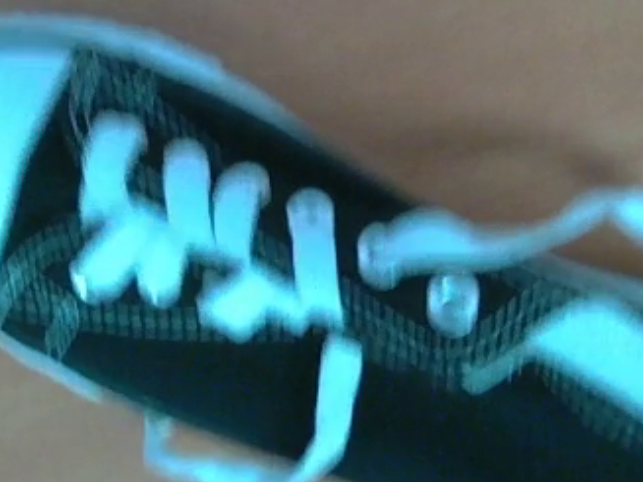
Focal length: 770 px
Prompt: How close are the fingertips to the shoe, distance-wise?
a) 8.7 centimeters b) 17.4 centimeters
Response: a) 8.7 centimeters

